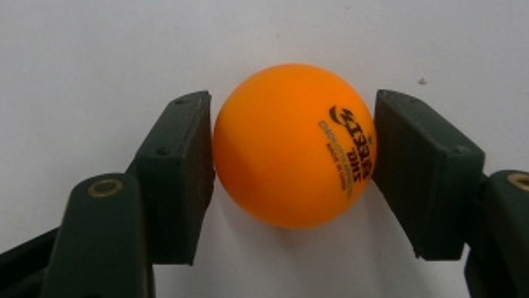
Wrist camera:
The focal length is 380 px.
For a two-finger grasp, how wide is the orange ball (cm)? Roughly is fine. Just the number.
4
